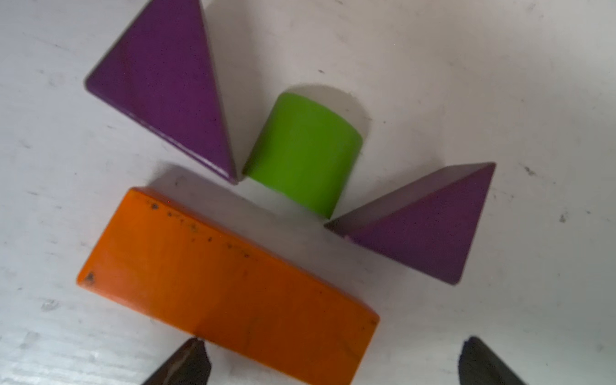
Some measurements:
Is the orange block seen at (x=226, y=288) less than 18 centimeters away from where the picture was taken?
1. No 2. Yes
2. Yes
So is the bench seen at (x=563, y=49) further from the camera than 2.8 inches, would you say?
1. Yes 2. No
1. Yes
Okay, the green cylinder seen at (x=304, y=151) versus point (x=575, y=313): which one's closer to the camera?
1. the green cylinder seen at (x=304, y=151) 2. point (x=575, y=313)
1. the green cylinder seen at (x=304, y=151)
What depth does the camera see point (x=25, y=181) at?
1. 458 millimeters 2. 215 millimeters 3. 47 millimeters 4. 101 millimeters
4. 101 millimeters
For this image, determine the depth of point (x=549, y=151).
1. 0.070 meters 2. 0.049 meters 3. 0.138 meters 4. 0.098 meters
3. 0.138 meters
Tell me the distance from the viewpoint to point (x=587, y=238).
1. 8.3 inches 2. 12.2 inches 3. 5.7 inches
3. 5.7 inches
